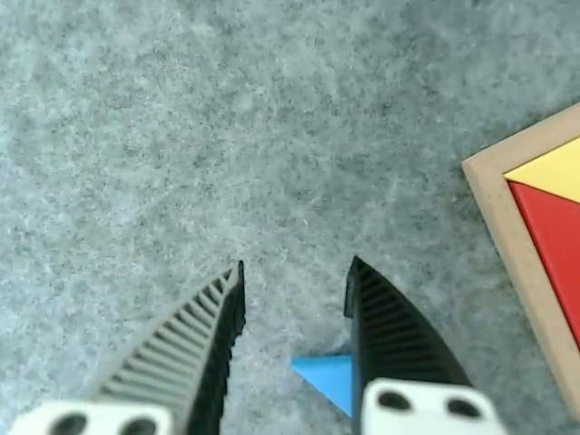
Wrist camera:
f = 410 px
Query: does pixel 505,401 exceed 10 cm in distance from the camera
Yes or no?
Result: Yes
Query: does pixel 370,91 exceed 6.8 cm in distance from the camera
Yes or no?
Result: Yes
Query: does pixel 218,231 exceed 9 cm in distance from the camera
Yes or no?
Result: Yes
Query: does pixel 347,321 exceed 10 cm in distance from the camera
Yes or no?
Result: Yes
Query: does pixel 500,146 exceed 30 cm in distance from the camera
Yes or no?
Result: No
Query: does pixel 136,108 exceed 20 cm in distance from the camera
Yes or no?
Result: No
